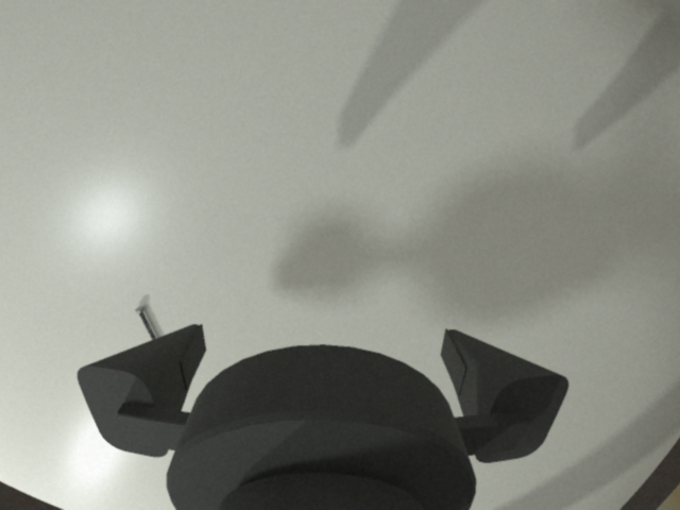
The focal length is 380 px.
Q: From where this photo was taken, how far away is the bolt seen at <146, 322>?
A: Looks like 19.4 centimeters.
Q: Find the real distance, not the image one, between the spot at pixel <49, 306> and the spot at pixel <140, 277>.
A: Approximately 7.7 centimeters.
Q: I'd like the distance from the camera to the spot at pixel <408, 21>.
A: The spot at pixel <408, 21> sits about 15.3 centimeters away.
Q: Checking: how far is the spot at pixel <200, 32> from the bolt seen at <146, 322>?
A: 15.6 centimeters
